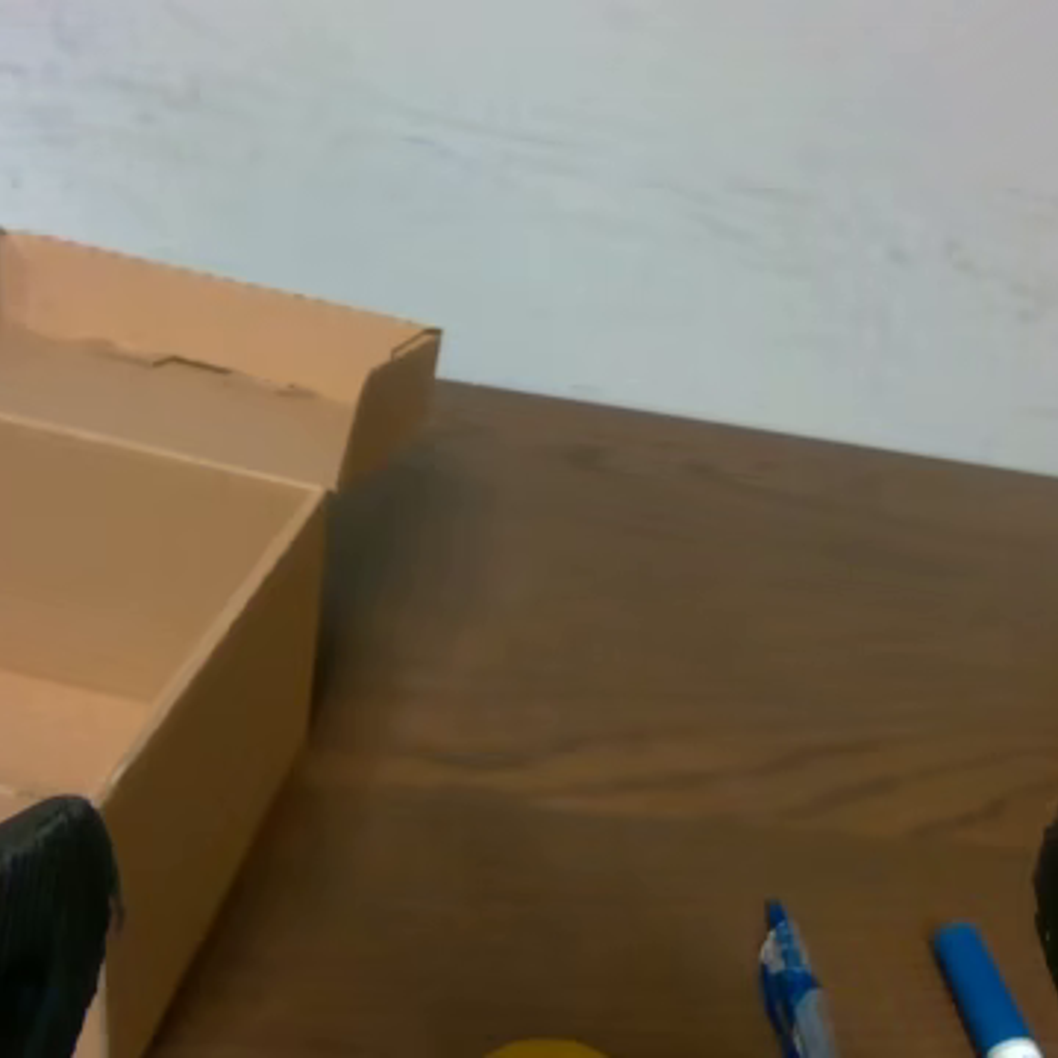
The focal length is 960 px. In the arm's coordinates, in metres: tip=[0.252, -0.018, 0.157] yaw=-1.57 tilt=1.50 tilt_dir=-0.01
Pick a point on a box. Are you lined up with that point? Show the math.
Box: pixel (10, 436)
Where the gripper would land if lowered straight down: below the image
Offset right in the image ≈ -0.161 m
Offset up in the image ≈ 0.197 m
Image right, in the arm's axes = (cos(yaw), sin(yaw)) = (cos(-1.57), sin(-1.57)) = (0.001, -1.000)
Image up, in the arm's axes = (-sin(yaw), cos(yaw)) = (1.000, 0.001)
Move = offset right × image right + offset up × image up = -0.161 × (0.001, -1.000) + 0.197 × (1.000, 0.001) = (0.197, 0.161) m
New position = tip + move = (0.252, -0.018) + (0.197, 0.161) = (0.449, 0.143) m
Length of the move = √(0.197² + 0.161²) = 0.254 m
Lined up (within 0.02 m)? 0.254 ≥ 0.02, so no
